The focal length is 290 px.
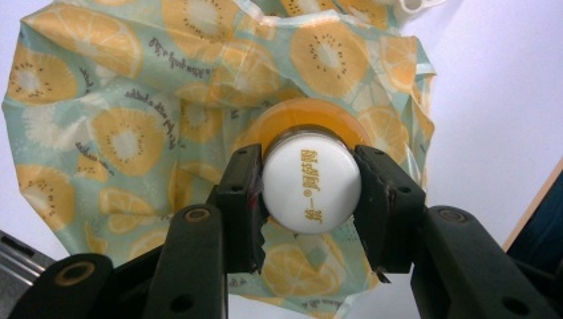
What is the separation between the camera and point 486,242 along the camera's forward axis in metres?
0.06

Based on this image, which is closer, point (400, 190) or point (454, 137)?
point (400, 190)

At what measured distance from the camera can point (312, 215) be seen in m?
0.09

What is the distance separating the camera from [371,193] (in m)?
0.09

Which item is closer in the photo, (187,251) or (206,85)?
(187,251)

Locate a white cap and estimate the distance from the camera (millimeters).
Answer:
[312,193], 92 millimeters

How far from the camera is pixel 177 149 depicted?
8.43 inches

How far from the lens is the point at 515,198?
9.77 inches

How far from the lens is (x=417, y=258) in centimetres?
7.5

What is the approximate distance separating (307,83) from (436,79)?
13.8 centimetres

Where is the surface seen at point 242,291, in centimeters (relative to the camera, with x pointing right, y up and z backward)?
(-2.6, -8.6, -18.8)

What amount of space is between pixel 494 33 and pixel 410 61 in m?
0.12

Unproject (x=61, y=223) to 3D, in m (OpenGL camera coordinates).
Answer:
(-0.141, -0.041, -0.183)

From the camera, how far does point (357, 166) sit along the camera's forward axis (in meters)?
0.10

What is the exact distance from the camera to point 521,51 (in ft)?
0.78

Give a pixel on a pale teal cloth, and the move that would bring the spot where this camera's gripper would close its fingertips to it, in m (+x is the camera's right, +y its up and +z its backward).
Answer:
[125, 126], offset (-0.108, 0.028, -0.068)

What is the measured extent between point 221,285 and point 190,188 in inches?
7.41

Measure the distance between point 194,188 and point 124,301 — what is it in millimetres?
173

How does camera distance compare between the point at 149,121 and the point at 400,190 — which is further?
the point at 149,121
